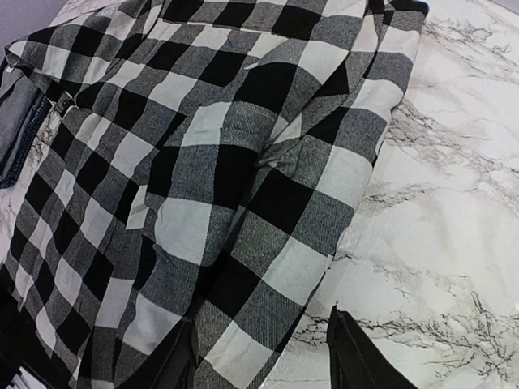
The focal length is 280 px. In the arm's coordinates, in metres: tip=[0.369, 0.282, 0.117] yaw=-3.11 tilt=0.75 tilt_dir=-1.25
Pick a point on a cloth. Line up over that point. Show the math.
Cloth: pixel (199, 184)
Going straight down, the gripper lands at: (288, 302)
Error right in the picture ~ -0.053 m
Error up in the picture ~ 0.079 m
Picture right, in the arm's axes = (cos(yaw), sin(yaw)) = (cos(-3.11), sin(-3.11)) = (-1.000, -0.032)
Picture up, in the arm's axes = (-sin(yaw), cos(yaw)) = (0.032, -1.000)
Move = error right * picture right + error up * picture up = -0.053 * (-1.000, -0.032) + 0.079 * (0.032, -1.000) = (0.056, -0.077) m
Goal = tip + move = (0.369, 0.282) + (0.056, -0.077) = (0.425, 0.205) m
Distance to move = sqrt(0.056**2 + (-0.077)**2) = 0.095 m
Lined up before the move (within 0.02 m)? 0.095 >= 0.02, so no
